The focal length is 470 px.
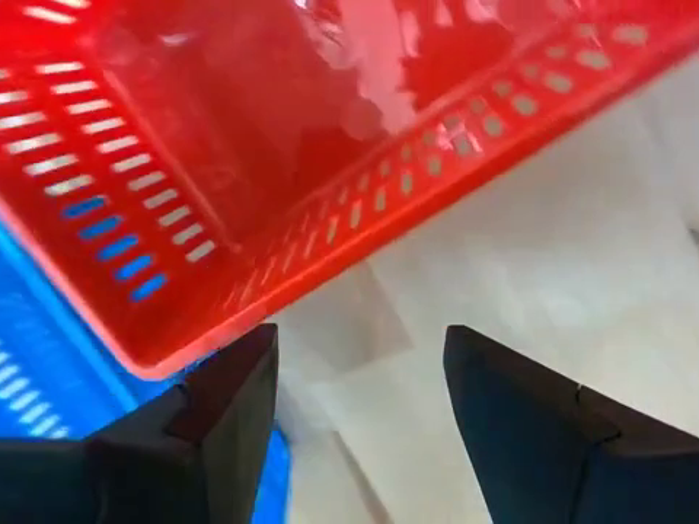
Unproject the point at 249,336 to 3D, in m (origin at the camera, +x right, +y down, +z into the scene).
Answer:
(-0.020, 0.015, 0.094)

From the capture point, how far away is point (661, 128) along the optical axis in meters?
0.131

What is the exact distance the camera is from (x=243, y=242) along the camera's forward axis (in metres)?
0.160

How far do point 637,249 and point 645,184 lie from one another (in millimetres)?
20

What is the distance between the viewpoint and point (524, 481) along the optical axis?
73 millimetres

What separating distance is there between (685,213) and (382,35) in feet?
0.329

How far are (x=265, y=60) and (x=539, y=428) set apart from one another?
0.123 metres

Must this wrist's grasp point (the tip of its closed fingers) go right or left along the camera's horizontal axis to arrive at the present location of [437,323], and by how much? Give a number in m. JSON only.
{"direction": "right", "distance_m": 0.025}

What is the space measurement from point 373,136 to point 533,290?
2.78 inches

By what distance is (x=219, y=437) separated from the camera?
0.061 m

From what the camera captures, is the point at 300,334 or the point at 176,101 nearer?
the point at 176,101

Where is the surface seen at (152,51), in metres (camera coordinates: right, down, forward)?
(-0.062, -0.066, 0.145)

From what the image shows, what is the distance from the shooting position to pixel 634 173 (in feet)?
0.446

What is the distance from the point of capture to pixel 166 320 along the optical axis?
0.403 feet

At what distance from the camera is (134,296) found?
11.9cm

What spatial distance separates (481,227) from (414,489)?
0.116 m

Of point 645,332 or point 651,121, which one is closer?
point 651,121

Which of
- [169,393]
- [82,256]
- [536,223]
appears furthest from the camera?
[536,223]

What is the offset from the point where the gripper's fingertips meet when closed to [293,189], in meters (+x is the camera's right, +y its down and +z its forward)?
(-0.023, -0.043, 0.043)

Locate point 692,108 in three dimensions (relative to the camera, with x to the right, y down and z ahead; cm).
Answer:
(9.0, -4.0, 12.8)

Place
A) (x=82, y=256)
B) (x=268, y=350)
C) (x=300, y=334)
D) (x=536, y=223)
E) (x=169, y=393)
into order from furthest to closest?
(x=300, y=334) → (x=536, y=223) → (x=82, y=256) → (x=268, y=350) → (x=169, y=393)

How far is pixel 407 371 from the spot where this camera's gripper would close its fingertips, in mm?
69

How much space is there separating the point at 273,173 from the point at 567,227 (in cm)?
9.2

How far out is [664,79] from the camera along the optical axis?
127 millimetres

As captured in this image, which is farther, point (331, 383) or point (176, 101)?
point (331, 383)

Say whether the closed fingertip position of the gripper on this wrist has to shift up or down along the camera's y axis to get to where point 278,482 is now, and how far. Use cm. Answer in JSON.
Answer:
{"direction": "down", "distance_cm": 6.3}

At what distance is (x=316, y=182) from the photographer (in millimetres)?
151
